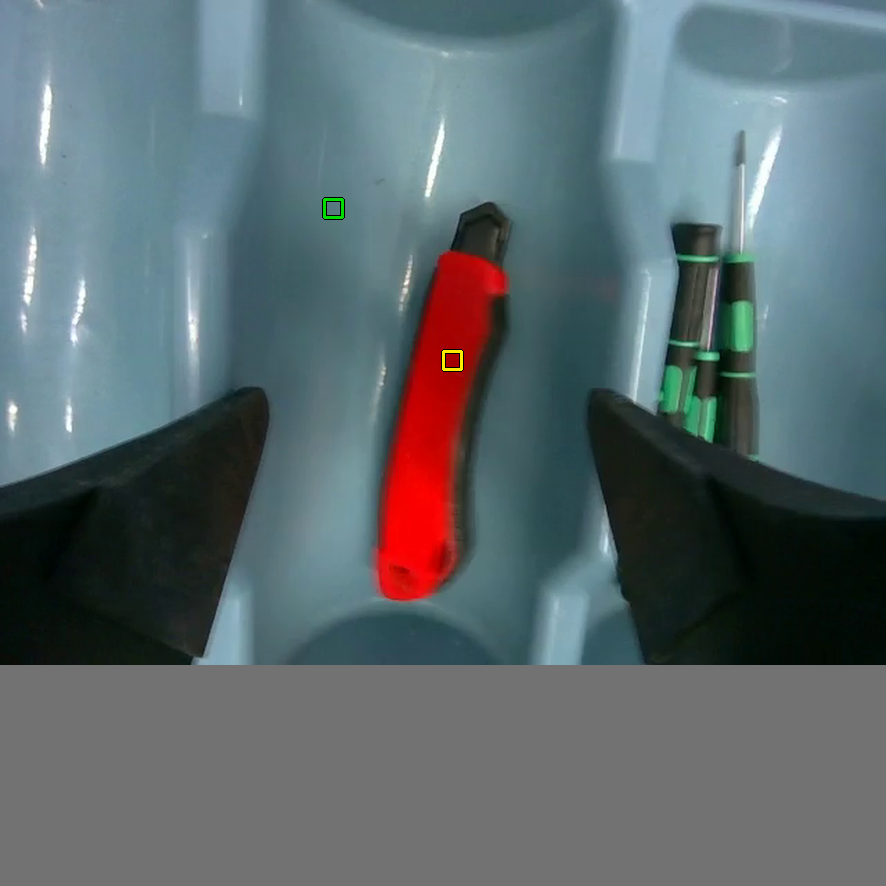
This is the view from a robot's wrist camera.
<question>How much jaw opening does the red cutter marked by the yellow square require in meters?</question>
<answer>0.031 meters</answer>
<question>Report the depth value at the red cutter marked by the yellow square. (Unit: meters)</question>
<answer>0.205 meters</answer>
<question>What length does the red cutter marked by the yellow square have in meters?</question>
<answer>0.158 meters</answer>
